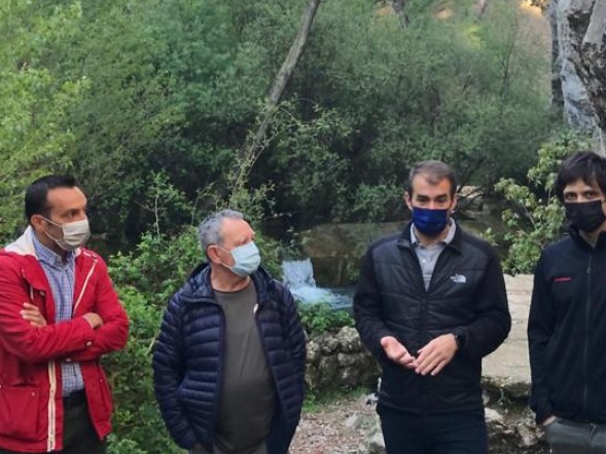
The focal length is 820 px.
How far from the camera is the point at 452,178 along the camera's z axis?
311 cm

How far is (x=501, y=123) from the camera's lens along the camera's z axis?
15649 mm

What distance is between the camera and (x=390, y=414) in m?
3.20

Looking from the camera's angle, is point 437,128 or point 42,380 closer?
point 42,380

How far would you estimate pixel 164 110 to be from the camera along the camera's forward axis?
518 inches

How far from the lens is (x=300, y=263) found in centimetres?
1291

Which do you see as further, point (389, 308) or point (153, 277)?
point (153, 277)

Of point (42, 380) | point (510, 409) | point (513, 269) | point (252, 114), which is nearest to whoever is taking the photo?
point (42, 380)

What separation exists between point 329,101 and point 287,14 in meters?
1.85

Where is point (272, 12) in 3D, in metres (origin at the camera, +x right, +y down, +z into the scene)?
(-0.59, -4.09, 15.35)

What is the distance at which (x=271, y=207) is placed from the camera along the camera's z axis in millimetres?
14745

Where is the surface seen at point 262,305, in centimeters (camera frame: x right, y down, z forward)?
(-15, 31, 329)

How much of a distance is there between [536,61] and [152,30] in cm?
908

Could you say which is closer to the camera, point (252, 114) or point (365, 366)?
point (365, 366)

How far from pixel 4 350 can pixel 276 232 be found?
1187 centimetres

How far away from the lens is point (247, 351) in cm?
323

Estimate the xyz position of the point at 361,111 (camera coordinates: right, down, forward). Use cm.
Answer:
(115, -226, 1573)

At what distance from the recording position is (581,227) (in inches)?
115

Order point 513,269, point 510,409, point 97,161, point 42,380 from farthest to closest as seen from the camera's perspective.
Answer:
point 97,161, point 513,269, point 510,409, point 42,380

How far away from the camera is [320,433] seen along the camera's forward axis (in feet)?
23.3

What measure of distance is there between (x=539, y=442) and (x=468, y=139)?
39.3ft

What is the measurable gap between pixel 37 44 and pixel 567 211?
5.77 meters

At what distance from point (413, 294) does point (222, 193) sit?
1141 centimetres
